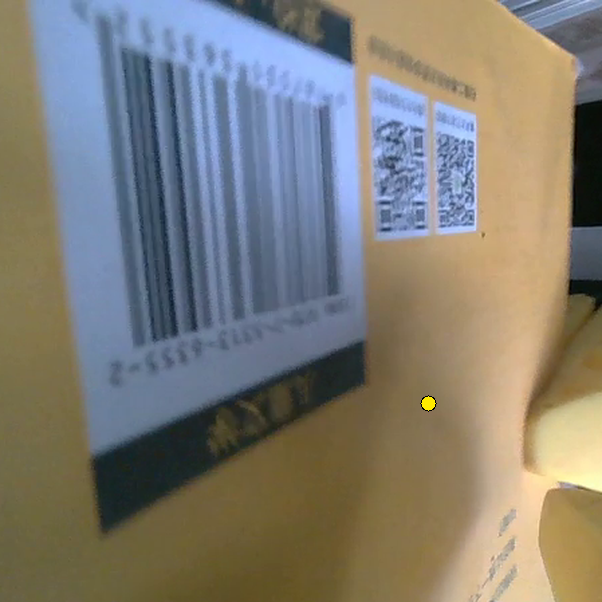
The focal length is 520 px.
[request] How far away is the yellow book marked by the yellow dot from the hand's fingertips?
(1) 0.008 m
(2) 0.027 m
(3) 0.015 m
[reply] (2) 0.027 m
